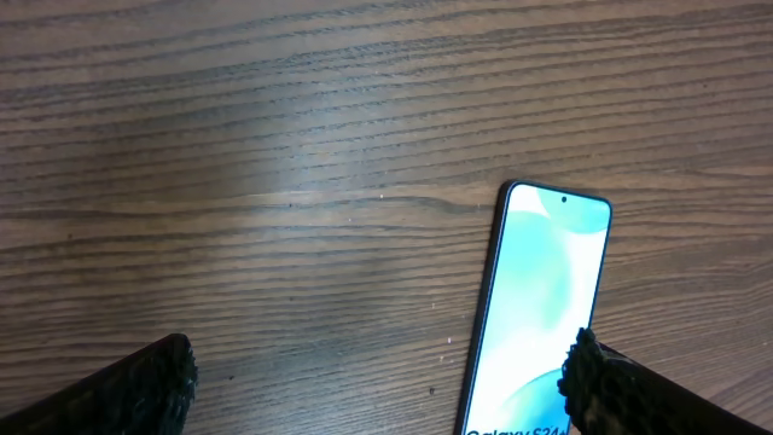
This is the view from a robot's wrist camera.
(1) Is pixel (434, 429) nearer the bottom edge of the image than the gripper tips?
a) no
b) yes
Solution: b
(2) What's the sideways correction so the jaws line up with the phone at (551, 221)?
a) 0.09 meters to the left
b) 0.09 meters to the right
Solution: b
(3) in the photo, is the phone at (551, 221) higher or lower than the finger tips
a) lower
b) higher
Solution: b
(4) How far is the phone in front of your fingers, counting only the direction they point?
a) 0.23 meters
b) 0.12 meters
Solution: b
